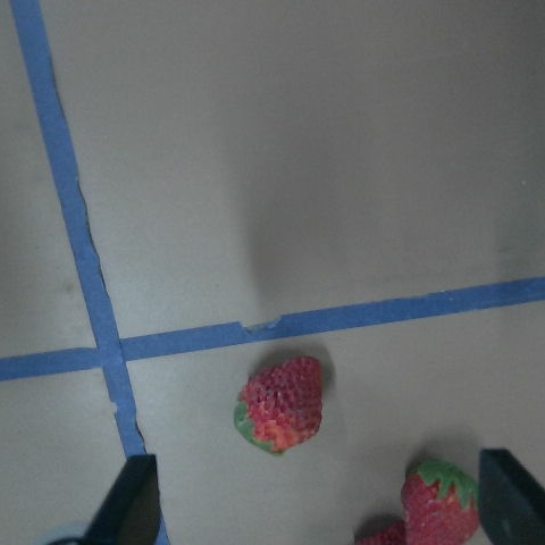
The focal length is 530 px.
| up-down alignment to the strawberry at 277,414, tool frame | 5 millimetres up |
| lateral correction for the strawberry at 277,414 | left |
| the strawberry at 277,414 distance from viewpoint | 189 millimetres |
